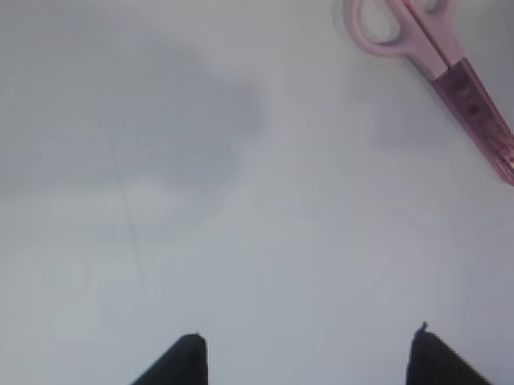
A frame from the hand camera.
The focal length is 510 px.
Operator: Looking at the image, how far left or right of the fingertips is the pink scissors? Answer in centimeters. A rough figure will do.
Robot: 6 right
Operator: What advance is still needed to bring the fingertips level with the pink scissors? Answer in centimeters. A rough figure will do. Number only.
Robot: 15
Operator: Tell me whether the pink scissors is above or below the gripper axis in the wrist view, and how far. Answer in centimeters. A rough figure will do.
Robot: 7 up
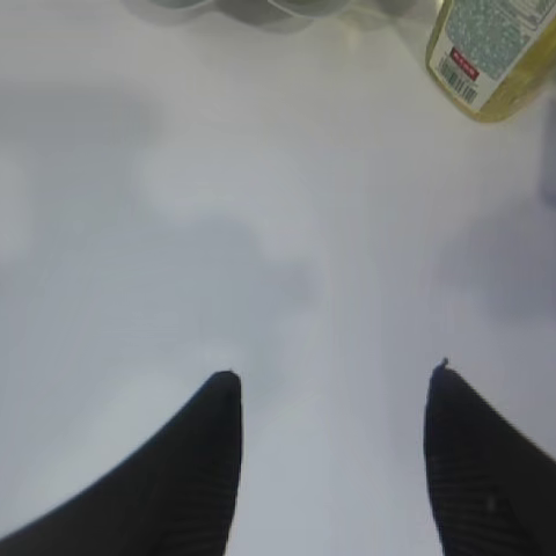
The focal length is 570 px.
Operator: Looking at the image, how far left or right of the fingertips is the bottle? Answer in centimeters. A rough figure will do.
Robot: 7 right
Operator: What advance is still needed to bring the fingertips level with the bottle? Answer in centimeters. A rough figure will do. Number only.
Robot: 16
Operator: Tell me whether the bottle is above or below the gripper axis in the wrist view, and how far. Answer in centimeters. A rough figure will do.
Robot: 7 up
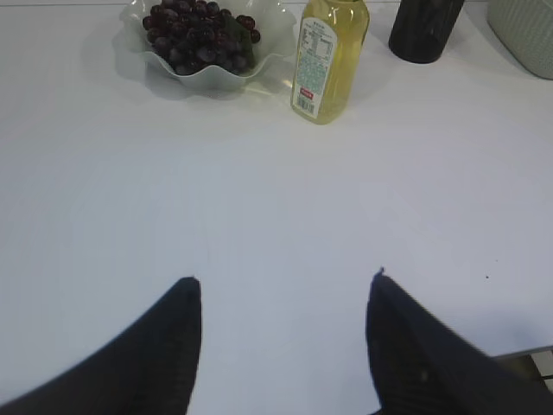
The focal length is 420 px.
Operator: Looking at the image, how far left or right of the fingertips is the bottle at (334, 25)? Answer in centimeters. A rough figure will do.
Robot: 5 right
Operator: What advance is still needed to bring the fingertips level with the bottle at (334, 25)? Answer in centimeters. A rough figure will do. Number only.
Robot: 34
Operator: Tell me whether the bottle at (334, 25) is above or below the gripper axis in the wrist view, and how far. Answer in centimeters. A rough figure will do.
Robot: 8 up
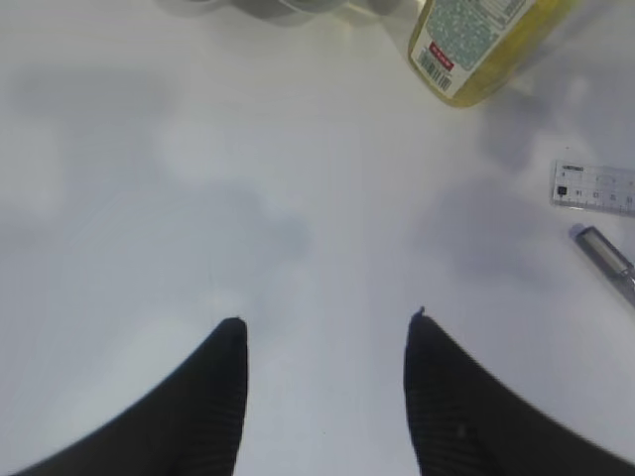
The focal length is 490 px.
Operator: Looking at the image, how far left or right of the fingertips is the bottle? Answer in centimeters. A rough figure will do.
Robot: 7 right
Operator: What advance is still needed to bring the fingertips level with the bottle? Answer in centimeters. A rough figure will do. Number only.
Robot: 16
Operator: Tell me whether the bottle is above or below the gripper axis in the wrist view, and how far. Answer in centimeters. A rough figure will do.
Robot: 7 up
